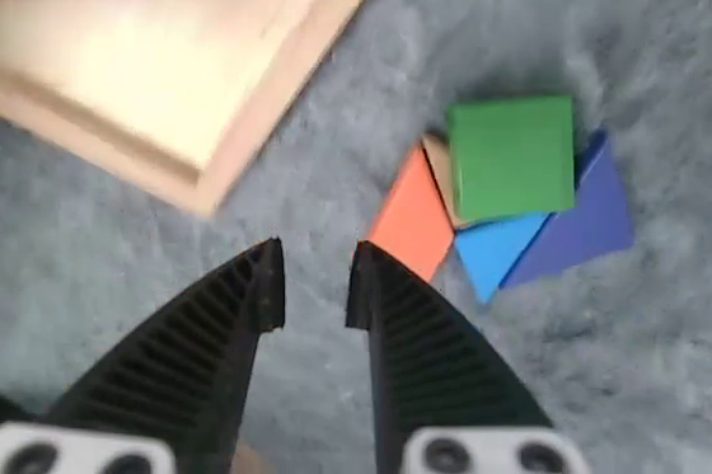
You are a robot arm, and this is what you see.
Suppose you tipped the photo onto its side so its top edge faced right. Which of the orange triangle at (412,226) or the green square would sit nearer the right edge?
the green square
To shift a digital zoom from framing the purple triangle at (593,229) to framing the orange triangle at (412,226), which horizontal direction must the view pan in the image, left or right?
left
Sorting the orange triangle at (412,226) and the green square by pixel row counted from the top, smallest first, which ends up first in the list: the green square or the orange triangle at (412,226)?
the green square
